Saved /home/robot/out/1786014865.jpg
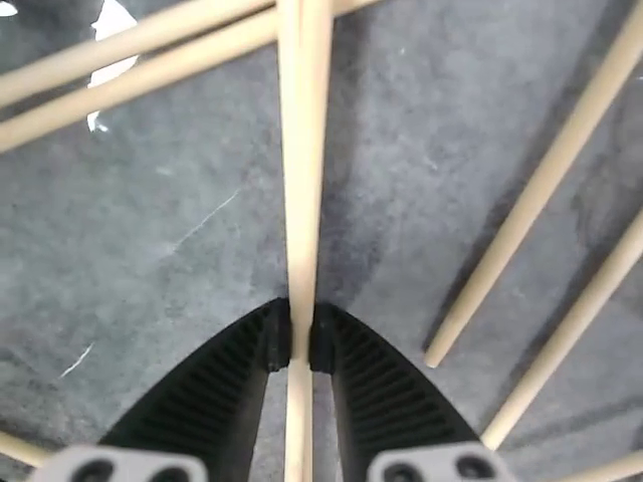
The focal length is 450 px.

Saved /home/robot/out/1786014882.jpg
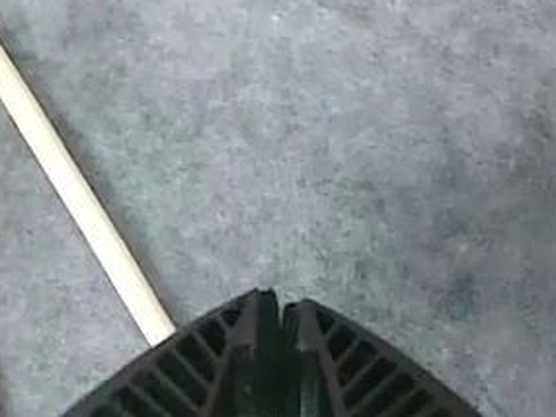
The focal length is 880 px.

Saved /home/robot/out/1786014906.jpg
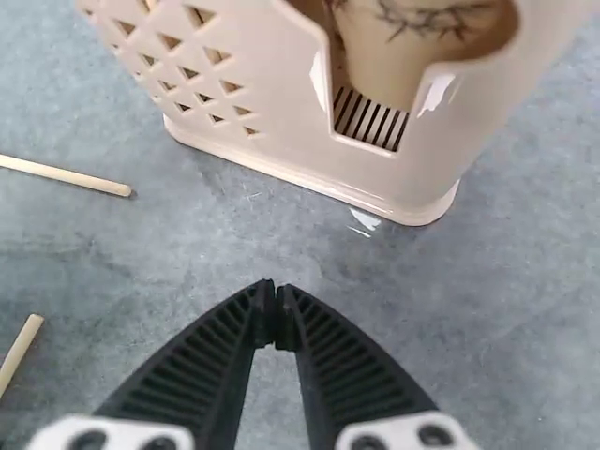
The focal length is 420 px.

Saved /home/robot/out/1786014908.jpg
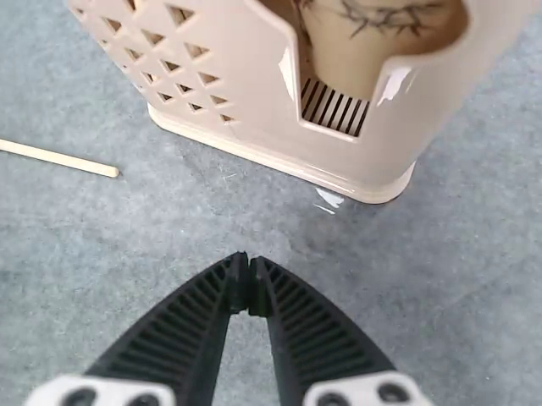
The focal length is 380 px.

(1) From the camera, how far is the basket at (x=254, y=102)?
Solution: 14.3 cm.
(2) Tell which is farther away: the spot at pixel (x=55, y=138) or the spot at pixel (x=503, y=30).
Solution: The spot at pixel (x=55, y=138).
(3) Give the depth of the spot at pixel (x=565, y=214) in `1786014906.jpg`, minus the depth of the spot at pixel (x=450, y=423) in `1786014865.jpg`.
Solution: 10.7 cm.
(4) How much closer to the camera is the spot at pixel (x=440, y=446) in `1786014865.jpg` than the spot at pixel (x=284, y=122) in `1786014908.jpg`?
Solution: 7.2 cm.
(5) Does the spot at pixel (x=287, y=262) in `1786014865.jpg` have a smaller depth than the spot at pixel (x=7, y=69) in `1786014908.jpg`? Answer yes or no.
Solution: Yes.
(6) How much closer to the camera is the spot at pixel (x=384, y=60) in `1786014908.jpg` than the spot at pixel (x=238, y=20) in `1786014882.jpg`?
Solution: 8.5 cm.
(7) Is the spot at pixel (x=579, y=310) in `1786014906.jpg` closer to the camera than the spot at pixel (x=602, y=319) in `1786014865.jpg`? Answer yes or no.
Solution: No.
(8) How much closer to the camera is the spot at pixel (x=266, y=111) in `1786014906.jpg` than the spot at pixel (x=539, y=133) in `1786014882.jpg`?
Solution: 2.8 cm.
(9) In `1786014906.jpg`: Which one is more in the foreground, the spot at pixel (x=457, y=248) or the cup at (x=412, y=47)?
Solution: The cup at (x=412, y=47).
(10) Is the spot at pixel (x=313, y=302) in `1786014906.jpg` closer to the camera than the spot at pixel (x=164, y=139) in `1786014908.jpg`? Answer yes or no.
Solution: Yes.
